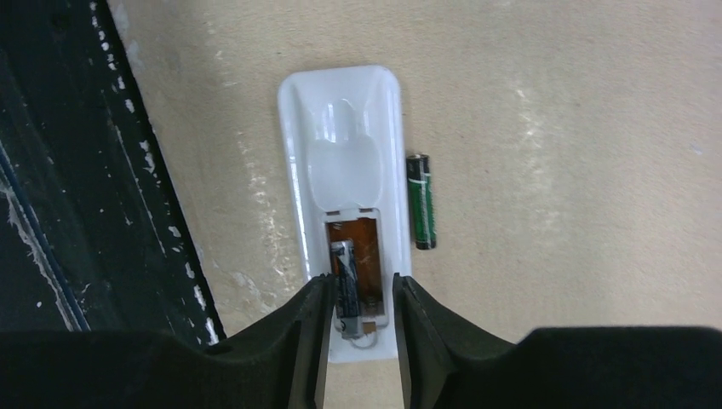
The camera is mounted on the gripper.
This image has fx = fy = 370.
Prompt: I need to know which is nearer the camera, point 539,312 or point 381,48.
Response: point 381,48

Prompt: I'm trying to tell which is farther from the camera, point 575,384 or point 522,150.
Response: point 522,150

Prompt: Depth estimate for point 553,70, please. (in centimetres) Number only.
Response: 15.7

